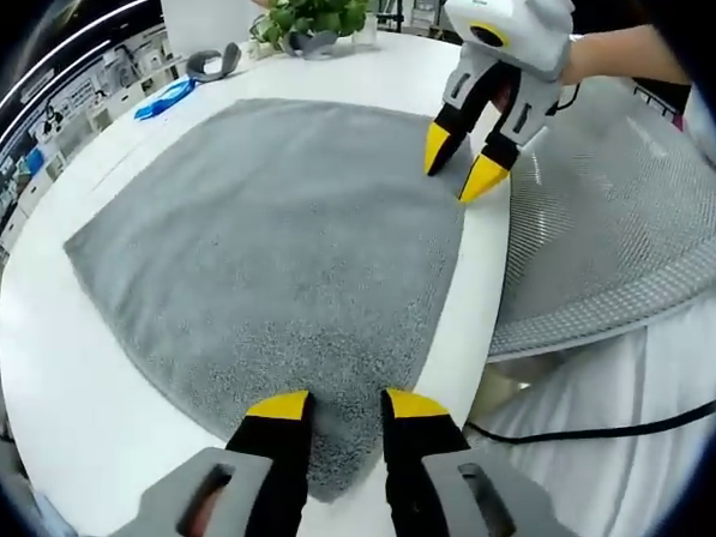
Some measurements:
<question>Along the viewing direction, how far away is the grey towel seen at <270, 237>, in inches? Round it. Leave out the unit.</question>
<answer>7</answer>
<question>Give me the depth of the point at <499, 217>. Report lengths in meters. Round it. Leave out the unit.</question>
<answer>0.19</answer>
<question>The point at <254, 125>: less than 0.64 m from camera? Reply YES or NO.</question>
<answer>YES.</answer>
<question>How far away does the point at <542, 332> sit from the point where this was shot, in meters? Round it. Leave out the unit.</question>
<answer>0.11</answer>
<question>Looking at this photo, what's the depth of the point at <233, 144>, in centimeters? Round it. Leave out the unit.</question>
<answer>24</answer>
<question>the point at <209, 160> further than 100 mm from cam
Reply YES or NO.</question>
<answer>YES.</answer>
